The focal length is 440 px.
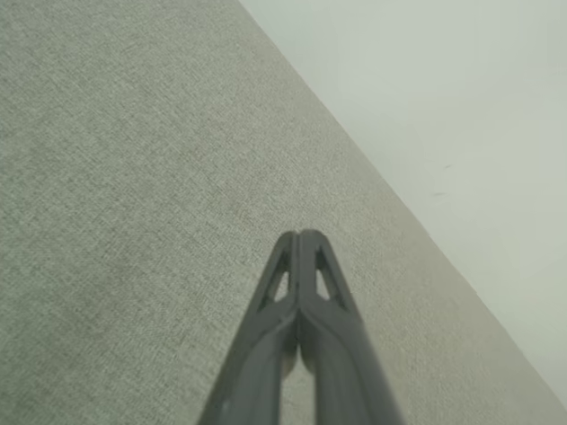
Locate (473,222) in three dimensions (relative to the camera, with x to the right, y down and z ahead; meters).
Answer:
(0.303, 0.016, 0.680)

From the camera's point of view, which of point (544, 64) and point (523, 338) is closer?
point (544, 64)

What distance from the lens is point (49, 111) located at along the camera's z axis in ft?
0.647

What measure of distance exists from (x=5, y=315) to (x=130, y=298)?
0.046 meters

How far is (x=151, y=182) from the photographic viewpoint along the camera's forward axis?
0.721 ft

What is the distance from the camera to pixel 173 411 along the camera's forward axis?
6.66 inches

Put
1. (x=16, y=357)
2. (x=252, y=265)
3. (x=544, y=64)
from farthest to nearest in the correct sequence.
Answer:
(x=544, y=64), (x=252, y=265), (x=16, y=357)

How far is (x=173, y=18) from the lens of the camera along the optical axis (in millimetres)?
341

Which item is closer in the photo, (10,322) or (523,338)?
(10,322)

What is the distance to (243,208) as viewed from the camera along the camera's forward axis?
0.266m

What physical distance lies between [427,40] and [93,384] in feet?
1.854

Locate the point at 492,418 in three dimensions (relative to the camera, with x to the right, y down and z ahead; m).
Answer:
(0.200, 0.196, 0.395)

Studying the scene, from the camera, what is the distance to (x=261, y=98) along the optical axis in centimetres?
38.0

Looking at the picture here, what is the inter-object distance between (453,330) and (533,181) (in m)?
0.321

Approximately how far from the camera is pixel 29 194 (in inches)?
6.72

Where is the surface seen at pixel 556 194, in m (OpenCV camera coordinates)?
(0.408, -0.027, 0.632)

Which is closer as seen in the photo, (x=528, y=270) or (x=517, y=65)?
(x=517, y=65)

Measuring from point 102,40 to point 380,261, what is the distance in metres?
0.269

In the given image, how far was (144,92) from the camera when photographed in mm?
257

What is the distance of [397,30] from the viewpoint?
0.571 m

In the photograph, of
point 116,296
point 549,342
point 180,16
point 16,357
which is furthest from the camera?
point 549,342

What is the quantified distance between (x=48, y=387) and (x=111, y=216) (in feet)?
0.247
